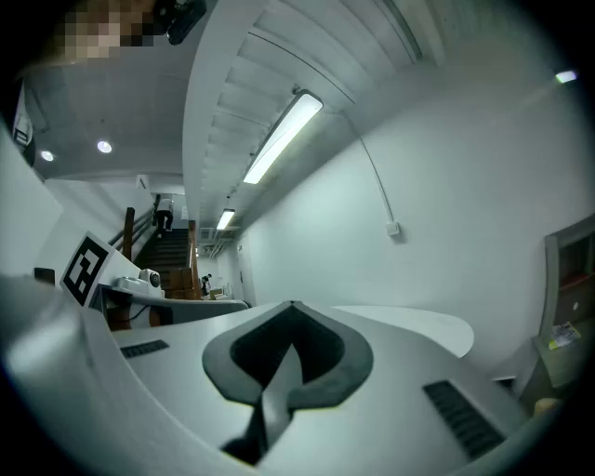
From the viewpoint of this photo, the surface at x=226, y=195 is 8 feet away.
The surface at x=199, y=259 is farther from the camera than the surface at x=303, y=298 by 11 feet.
From the lens, the surface at x=218, y=211 is about 10 feet away.
From the viewpoint of this photo, the surface at x=297, y=178 is 6 feet away.
The surface at x=373, y=285 lies at roughly 3 feet from the camera.
Along the camera's viewing axis, the surface at x=349, y=305 is 4 feet out.
